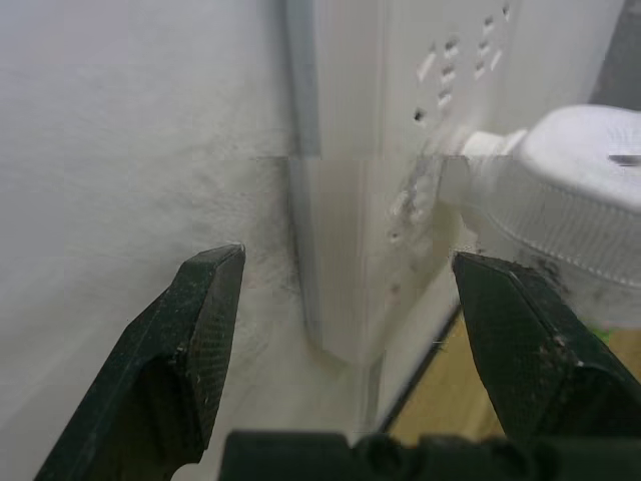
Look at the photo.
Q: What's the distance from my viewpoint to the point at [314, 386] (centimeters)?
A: Along the camera's viewing axis, the point at [314, 386] is 18.3 centimeters out.
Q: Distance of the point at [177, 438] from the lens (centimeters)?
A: The estimated depth of the point at [177, 438] from the camera is 6.9 centimeters.
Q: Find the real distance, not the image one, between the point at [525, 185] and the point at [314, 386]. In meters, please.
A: As the crow flies, the point at [525, 185] to the point at [314, 386] is 0.129 meters.
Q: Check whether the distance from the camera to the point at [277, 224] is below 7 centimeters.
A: No
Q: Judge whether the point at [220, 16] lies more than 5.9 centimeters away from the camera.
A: Yes
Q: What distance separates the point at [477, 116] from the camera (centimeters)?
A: The z-distance from the camera to the point at [477, 116] is 14.5 centimeters.
